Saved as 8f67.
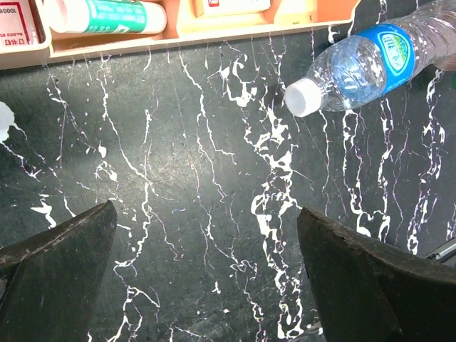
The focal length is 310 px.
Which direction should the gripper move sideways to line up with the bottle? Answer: right
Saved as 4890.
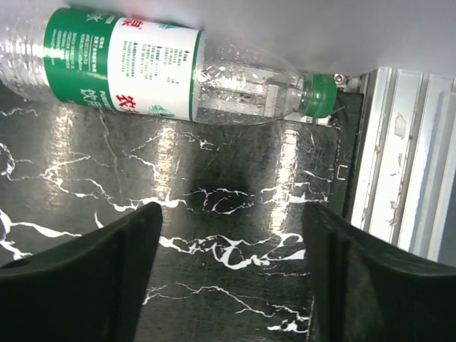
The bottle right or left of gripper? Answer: left
